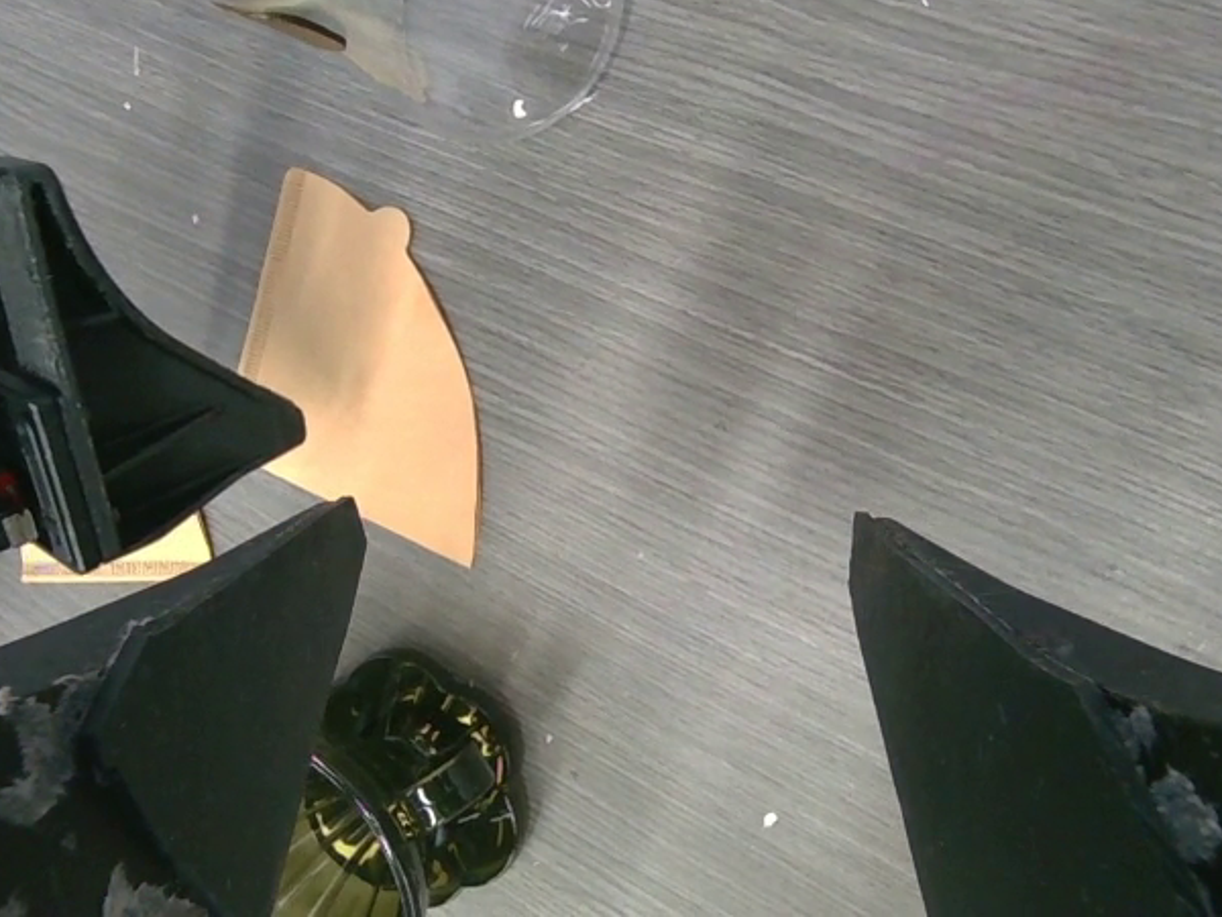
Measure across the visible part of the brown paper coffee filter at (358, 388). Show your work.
True size ~ 13.8 cm
Opposite edges: (298, 170), (398, 532)
Apparent size = sqrt((398 - 298)**2 + (532 - 170)**2) = 376 px
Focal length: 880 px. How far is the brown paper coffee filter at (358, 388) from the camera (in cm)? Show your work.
Distance from the camera = focal length * true size / apparent size = 880 * 13.8 / 376 = 32.3 cm
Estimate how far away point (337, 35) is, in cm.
21.5
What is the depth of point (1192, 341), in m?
0.232
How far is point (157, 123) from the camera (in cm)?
34.5
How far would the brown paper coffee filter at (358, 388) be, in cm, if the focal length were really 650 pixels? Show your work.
Distance from the camera = focal length * true size / apparent size = 650 * 13.8 / 376 = 23.9 cm
